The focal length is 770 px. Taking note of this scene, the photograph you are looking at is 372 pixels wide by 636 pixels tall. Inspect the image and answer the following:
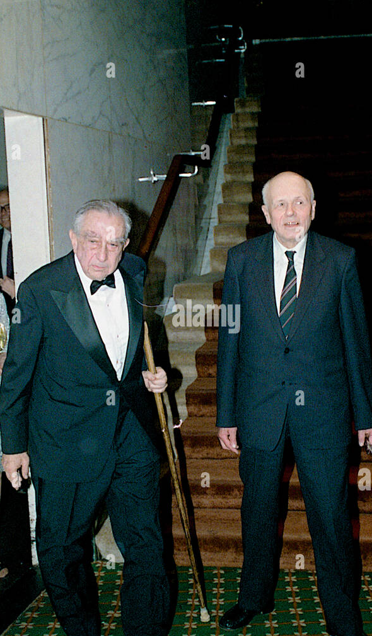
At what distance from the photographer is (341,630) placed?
3.06 meters

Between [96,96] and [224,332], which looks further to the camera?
[96,96]

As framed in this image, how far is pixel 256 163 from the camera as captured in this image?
740 cm

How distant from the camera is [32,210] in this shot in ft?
12.4

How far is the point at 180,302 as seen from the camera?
553 centimetres

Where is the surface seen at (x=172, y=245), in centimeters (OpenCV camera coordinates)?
(-9, -49, 528)

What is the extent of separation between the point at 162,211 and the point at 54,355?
80.5 inches

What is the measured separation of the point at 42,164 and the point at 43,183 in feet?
0.30

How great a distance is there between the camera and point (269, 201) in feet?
9.66

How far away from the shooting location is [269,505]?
3.14 m

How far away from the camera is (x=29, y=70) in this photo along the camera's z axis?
3.54m

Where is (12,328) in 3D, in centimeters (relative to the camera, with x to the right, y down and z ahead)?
(-63, 4, 284)

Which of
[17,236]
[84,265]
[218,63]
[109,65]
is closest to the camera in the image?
[84,265]

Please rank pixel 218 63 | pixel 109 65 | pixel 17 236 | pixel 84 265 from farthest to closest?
pixel 218 63 > pixel 109 65 > pixel 17 236 > pixel 84 265

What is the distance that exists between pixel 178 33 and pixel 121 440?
15.0ft

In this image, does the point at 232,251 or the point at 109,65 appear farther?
the point at 109,65

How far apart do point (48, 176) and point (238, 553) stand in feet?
6.97

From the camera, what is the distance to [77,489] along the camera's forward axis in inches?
116

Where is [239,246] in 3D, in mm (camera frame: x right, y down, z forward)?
(216, -288, 3141)

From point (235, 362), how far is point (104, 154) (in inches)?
77.2

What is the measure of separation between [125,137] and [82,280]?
236 cm

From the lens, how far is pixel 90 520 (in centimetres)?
301

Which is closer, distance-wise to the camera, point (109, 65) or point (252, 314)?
point (252, 314)
